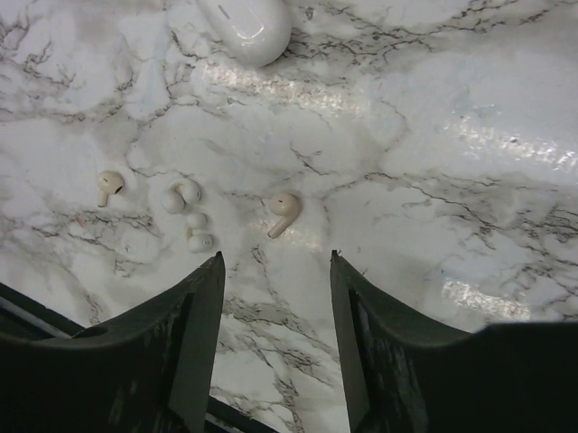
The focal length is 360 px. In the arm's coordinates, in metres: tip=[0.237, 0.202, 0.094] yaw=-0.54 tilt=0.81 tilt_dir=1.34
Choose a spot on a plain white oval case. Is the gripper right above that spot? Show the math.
Plain white oval case: at (254, 27)
Going straight down, the gripper lands at: (320, 235)
Error right in the picture ≈ -0.029 m
Error up in the picture ≈ 0.119 m
Picture right, in the arm's axes = (cos(yaw), sin(yaw)) = (cos(-0.54), sin(-0.54)) = (0.858, -0.514)
Picture up, in the arm's axes = (-sin(yaw), cos(yaw)) = (0.514, 0.858)
Move = error right · picture right + error up · picture up = -0.029 · (0.858, -0.514) + 0.119 · (0.514, 0.858) = (0.036, 0.117) m
Target = tip + move = (0.237, 0.202) + (0.036, 0.117) = (0.273, 0.319) m
Length of the move = √(0.036² + 0.117²) = 0.122 m
Lined up (within 0.02 m)? 0.122 ≥ 0.02, so no
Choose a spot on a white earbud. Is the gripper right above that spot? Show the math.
White earbud: at (183, 191)
Going straight down, the gripper lands at: (320, 235)
Error right in the picture ≈ -0.091 m
Error up in the picture ≈ 0.028 m
Picture right, in the arm's axes = (cos(yaw), sin(yaw)) = (cos(-0.54), sin(-0.54)) = (0.858, -0.514)
Picture up, in the arm's axes = (-sin(yaw), cos(yaw)) = (0.514, 0.858)
Move = error right · picture right + error up · picture up = -0.091 · (0.858, -0.514) + 0.028 · (0.514, 0.858) = (-0.064, 0.071) m
Target = tip + move = (0.237, 0.202) + (-0.064, 0.071) = (0.173, 0.273) m
Length of the move = √((-0.064)² + 0.071²) = 0.096 m
Lined up (within 0.02 m)? 0.096 ≥ 0.02, so no
